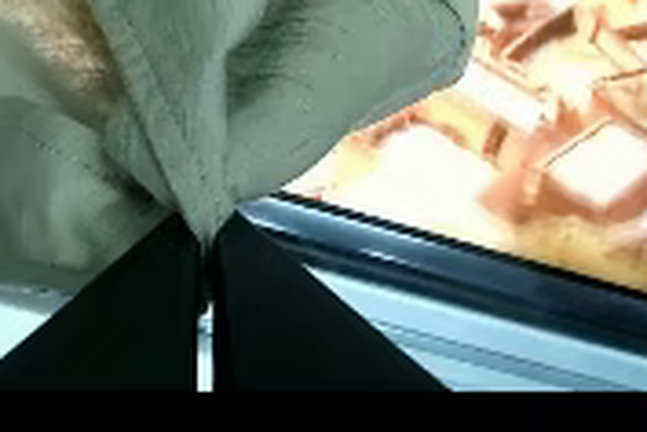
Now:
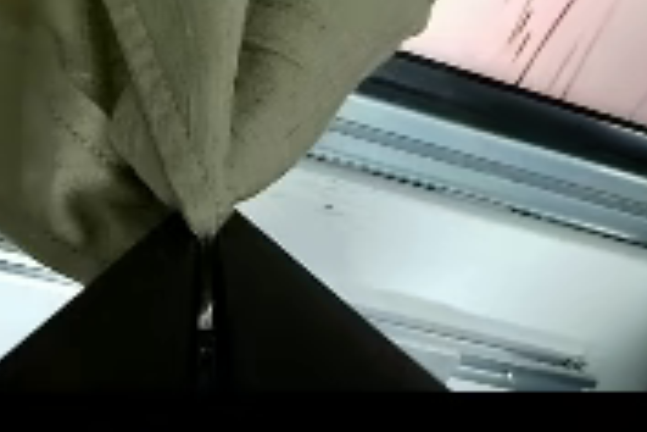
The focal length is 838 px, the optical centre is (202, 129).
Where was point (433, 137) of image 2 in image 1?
[531, 343]
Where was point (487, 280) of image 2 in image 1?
out of view
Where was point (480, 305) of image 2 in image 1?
out of view
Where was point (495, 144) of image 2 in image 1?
[609, 352]
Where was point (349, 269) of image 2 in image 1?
out of view
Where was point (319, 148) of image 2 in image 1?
hidden
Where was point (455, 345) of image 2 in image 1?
out of view
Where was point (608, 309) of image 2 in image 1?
out of view
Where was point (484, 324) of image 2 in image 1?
out of view
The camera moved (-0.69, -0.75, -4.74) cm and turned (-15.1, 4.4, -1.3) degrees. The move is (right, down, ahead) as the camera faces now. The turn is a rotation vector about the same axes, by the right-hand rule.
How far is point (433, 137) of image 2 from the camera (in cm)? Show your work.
In image 1: (531, 343)
Lens distortion: small
Corrected for the turn = (531, 343) rotated by (15.1, -4.4, 1.3) degrees = (447, 121)
Parallax in y = 121 − 137 = -16 px
Pixels from centre = 121 − 129 = -8 px
Depth = (focal length × move down − pixels from centre × move ahead) ÷ parallax = (838 × (-0.75) − (-8) × (-4.74)) ÷ (-16) = (-628.5 − 37.92) ÷ (-16) = -666.42 ÷ (-16) = 41.7 cm
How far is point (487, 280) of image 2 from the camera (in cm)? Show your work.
In image 1: out of view, so can't triangulate
Estimated depth ≈ 45.7 cm
